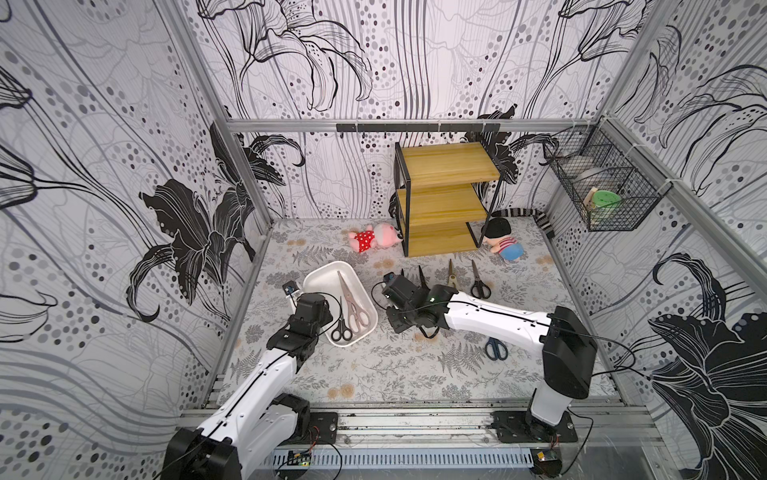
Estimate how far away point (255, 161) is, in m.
1.07
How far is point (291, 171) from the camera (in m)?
1.09
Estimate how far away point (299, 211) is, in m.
1.25
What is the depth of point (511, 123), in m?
0.95
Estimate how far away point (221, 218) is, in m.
0.95
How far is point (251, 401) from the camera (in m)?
0.47
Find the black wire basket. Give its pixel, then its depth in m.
(616, 184), 0.901 m
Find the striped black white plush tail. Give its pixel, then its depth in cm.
(543, 220), 122.8 cm
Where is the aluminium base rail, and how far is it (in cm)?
(599, 426), 75.0 cm
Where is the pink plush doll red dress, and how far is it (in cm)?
(383, 235), 109.6 cm
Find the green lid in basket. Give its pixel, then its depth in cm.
(601, 198), 81.2 cm
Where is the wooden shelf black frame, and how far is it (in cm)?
(446, 194), 109.3 cm
